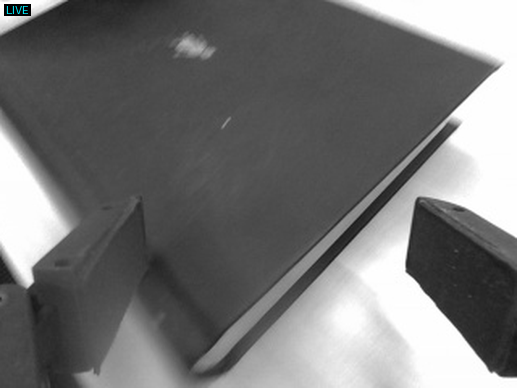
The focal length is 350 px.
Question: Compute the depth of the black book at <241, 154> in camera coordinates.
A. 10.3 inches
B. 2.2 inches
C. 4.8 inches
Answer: C. 4.8 inches

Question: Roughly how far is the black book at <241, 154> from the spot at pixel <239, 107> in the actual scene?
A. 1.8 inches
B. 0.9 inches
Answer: B. 0.9 inches

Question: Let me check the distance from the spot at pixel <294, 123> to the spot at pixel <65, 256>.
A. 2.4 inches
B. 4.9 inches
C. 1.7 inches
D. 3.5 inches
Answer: D. 3.5 inches

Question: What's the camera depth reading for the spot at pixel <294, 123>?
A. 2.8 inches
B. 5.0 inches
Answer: B. 5.0 inches

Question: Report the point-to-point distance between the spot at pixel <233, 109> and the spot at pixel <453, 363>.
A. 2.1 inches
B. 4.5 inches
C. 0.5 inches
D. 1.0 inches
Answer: B. 4.5 inches

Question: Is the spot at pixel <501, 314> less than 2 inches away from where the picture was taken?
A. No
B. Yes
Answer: A. No

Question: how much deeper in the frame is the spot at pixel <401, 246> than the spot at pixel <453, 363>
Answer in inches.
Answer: 0.9 inches

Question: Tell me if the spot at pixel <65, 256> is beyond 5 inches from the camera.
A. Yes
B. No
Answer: B. No

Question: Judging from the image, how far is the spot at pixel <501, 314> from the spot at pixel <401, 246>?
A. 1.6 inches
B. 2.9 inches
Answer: B. 2.9 inches

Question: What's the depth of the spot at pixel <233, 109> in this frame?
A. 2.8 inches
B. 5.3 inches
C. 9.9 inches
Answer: B. 5.3 inches

